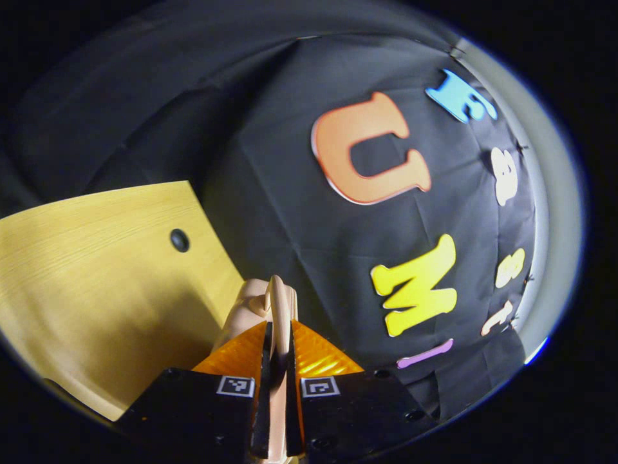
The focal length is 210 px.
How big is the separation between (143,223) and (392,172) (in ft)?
1.713

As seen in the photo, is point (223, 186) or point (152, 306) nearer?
point (152, 306)

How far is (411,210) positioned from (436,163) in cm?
17.0

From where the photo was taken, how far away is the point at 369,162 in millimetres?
432

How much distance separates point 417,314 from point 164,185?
0.806m

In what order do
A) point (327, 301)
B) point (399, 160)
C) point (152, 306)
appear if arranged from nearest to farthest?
point (152, 306)
point (399, 160)
point (327, 301)

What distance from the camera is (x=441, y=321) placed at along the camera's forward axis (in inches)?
22.75

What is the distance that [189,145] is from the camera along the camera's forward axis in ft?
1.272

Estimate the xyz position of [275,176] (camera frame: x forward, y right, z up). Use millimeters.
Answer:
(422, -69, 137)

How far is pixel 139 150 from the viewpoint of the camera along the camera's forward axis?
1.159 feet

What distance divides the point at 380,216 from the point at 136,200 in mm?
503

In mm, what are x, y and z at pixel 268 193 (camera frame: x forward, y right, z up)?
(434, -88, 96)

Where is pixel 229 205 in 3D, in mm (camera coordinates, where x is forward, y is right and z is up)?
(441, -182, 71)

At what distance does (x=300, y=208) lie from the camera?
447mm

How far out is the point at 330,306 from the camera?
0.534m

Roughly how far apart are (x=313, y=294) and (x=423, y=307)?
37.7cm

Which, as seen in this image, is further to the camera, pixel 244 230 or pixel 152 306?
pixel 244 230

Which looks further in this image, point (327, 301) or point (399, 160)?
point (327, 301)

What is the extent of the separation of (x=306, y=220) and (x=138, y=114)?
50.5cm

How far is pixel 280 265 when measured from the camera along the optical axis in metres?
0.491

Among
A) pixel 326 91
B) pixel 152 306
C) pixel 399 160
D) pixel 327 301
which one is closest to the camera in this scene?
pixel 152 306

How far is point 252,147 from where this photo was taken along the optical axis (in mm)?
398

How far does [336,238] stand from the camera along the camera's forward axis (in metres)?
0.472
